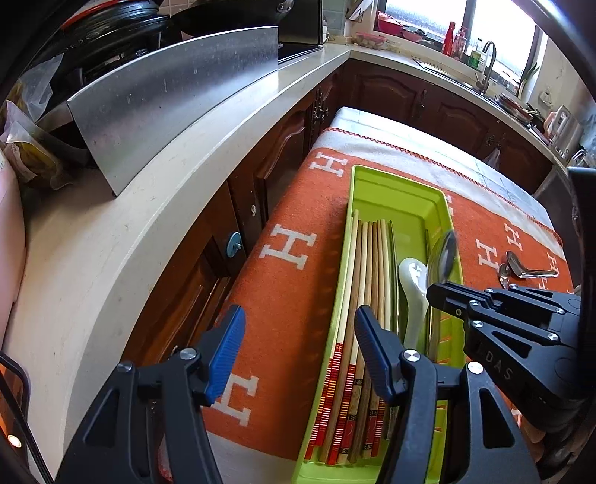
the point at column 165, row 256 depth estimate: 14 cm
depth reading for the point at column 356, row 193: 26 cm
depth of the point at column 409, row 376: 7 cm
measured distance the point at column 165, row 256 to the point at column 479, row 261: 35 cm
